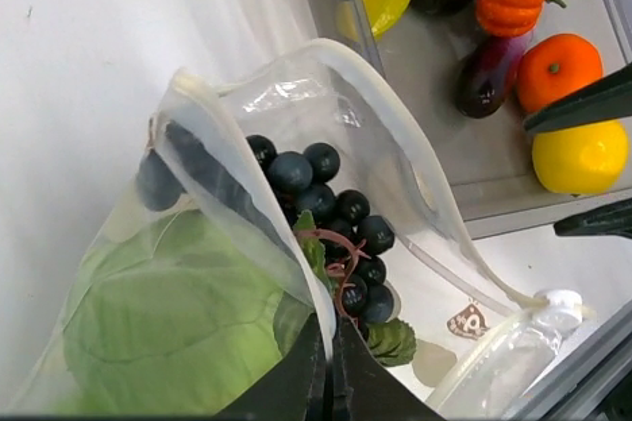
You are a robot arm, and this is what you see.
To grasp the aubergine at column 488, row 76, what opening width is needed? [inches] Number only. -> 1.8
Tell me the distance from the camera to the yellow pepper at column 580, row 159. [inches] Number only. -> 17.7
